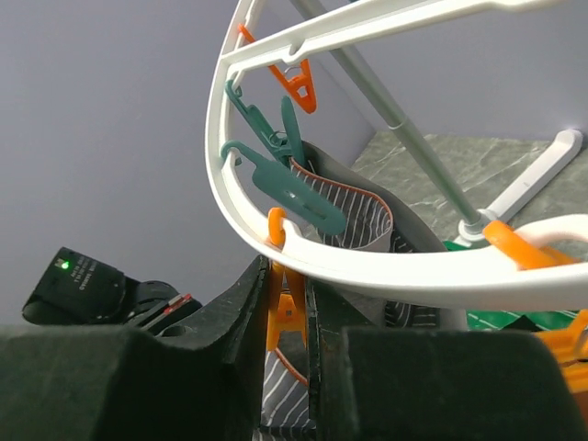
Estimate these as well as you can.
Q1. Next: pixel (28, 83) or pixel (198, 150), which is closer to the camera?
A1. pixel (28, 83)

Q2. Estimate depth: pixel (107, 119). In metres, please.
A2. 0.684 m

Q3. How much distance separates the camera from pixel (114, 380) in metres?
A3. 0.032 m

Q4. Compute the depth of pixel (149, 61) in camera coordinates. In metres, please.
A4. 0.694 m

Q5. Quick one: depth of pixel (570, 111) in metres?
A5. 0.488 m

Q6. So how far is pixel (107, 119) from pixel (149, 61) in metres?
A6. 0.139 m

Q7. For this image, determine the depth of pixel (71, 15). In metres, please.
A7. 0.622 m

